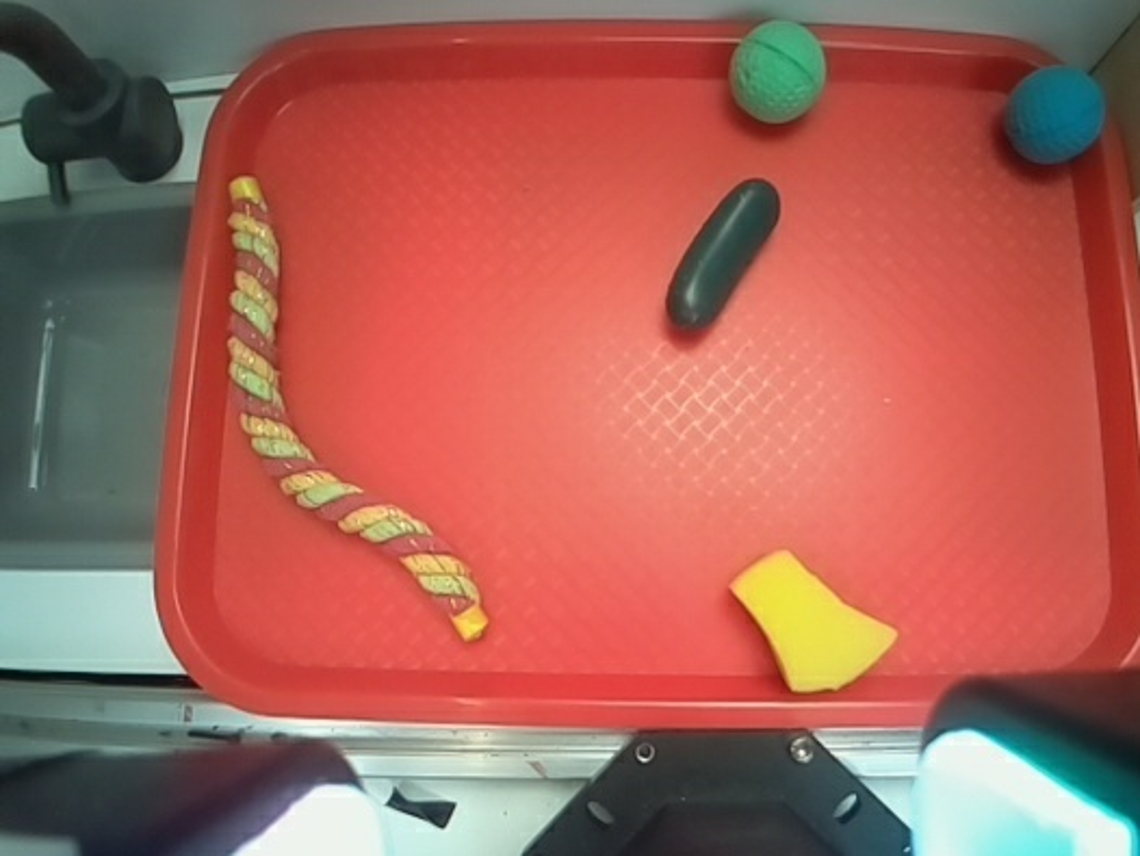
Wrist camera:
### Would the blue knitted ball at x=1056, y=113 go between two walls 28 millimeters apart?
No

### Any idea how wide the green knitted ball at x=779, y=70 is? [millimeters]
About 39 millimeters, judging by the image.

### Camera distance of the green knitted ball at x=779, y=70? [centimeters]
28.2 centimeters or so.

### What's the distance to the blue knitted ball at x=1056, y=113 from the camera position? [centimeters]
The camera is 27.9 centimeters from the blue knitted ball at x=1056, y=113.

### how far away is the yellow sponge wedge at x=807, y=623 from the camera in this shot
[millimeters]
Roughly 258 millimeters.

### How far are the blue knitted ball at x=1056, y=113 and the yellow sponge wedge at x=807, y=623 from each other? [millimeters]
About 231 millimeters apart.

